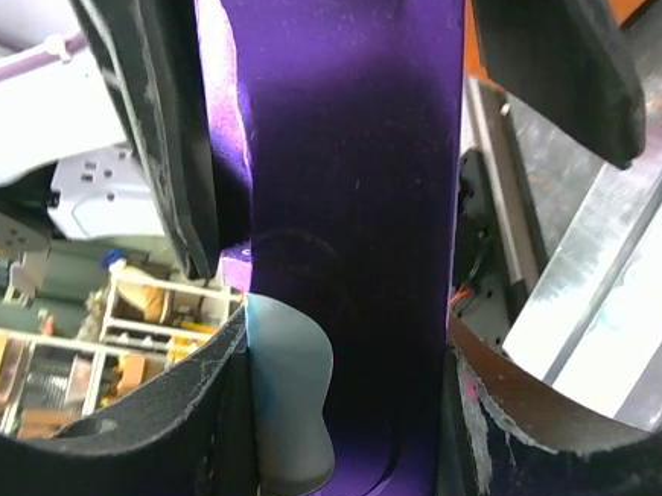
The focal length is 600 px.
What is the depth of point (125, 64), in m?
0.104
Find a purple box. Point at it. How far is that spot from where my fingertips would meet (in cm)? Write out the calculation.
Where the fingertips would meet: pixel (347, 309), depth ~ 14.9 cm
Purple box: pixel (329, 12), depth ~ 8.5 cm
Ahead = object depth - fingertip depth = 8.5 - 14.9 = -6.4 cm
Right of the fingertips ~ -0.2 cm
Down from the fingertips ~ -5.1 cm
Total distance = sqrt(ahead**2 + right**2 + down**2) = sqrt((-6.4)**2 + (-0.2)**2 + (-5.1)**2) = 8.2 cm
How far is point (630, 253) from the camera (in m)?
0.328
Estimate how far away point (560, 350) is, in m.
0.352
